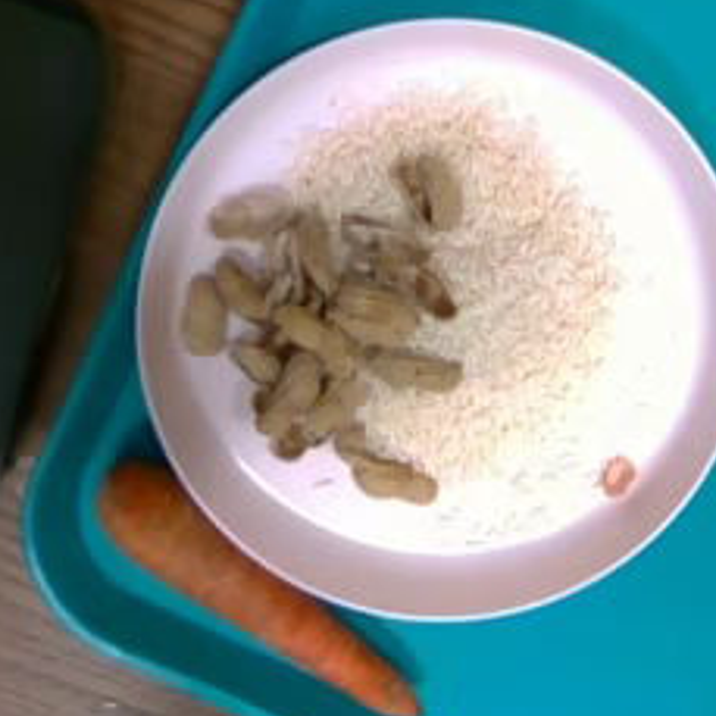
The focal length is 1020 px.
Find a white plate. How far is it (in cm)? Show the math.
Location: (326, 536)
Edges: (443, 20), (443, 617)
Size in pixels = 617 - 20 = 597 px
True size ≈ 18.8 cm
Distance from the camera = focal length · true size / size in pixels = 1020 · 18.8 / 597 = 32.1 cm
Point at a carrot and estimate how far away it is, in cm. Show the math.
Location: (167, 536)
Edges: (107, 478), (372, 707)
Size in pixels = √((372 - 107)² + (707 - 478)²) = 350 px
True size ≈ 11.5 cm
Distance from the camera = focal length · true size / size in pixels = 1020 · 11.5 / 350 = 33.5 cm
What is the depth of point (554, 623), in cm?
34.0
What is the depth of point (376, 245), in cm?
31.1
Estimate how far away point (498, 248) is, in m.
0.315
